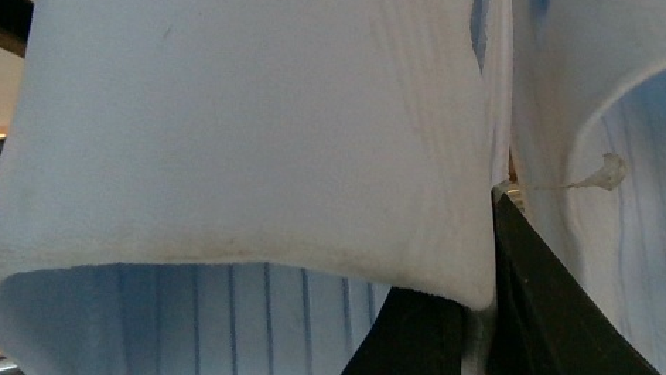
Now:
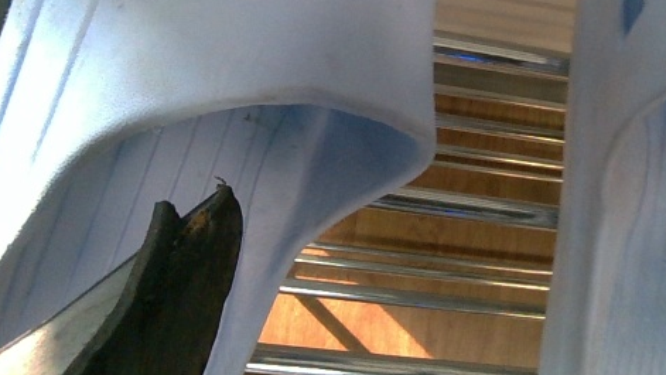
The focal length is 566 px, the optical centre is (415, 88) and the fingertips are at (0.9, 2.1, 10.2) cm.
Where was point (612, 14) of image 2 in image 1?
[522, 8]
